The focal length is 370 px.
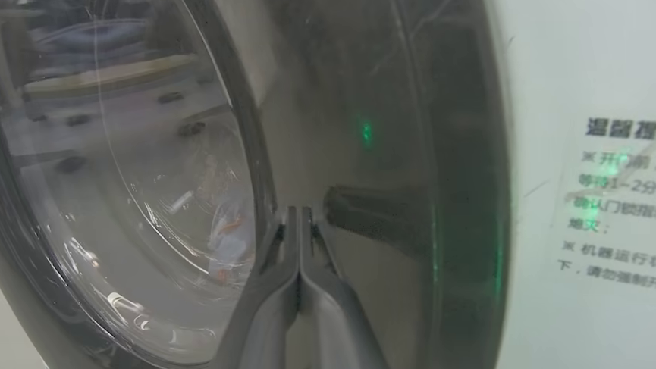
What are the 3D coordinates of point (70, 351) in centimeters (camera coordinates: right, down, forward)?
(-21.1, 13.9, 28.9)

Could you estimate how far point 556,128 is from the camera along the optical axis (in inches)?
3.68

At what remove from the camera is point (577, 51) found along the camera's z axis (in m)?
0.086

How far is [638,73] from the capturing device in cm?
8.2

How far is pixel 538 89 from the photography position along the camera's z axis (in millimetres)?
93

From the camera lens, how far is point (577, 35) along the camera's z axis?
0.085 metres

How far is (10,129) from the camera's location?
275mm

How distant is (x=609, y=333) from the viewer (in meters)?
0.102

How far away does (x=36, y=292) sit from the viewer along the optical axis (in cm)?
29.6

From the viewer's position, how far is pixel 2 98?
0.855 ft

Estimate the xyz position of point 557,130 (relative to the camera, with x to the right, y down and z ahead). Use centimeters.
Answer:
(5.5, -1.3, 9.4)
